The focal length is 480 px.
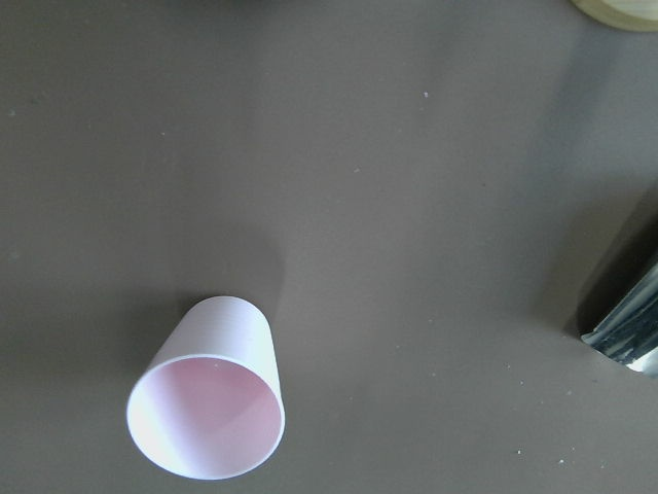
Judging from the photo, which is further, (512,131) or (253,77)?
(512,131)

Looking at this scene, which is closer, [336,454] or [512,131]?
[512,131]

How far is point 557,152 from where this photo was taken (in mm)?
283

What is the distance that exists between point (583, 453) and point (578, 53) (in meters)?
0.302

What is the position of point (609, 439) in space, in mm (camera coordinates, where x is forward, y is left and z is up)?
(374, -220, -154)

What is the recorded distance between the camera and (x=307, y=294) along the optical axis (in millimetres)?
305

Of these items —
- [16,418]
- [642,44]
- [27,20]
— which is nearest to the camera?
[27,20]

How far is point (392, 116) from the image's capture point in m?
0.268

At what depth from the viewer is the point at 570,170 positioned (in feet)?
0.944

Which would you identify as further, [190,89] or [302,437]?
[302,437]

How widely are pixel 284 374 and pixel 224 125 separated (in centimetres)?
17.0

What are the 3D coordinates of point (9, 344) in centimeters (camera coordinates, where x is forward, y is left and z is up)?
(30.2, 20.4, -6.3)

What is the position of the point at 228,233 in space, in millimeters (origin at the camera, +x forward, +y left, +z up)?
(286, 61, 7)

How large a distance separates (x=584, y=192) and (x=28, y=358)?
1.208 ft

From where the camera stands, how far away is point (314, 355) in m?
0.323

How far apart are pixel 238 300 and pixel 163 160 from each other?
0.093m

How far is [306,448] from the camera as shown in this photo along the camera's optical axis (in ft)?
1.158

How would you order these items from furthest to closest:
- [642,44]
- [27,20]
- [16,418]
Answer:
[16,418]
[642,44]
[27,20]

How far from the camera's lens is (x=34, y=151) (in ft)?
0.852

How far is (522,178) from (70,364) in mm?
311

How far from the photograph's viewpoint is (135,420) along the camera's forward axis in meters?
0.231

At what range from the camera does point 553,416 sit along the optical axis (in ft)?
1.180

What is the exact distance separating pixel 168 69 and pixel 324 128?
8.8 centimetres
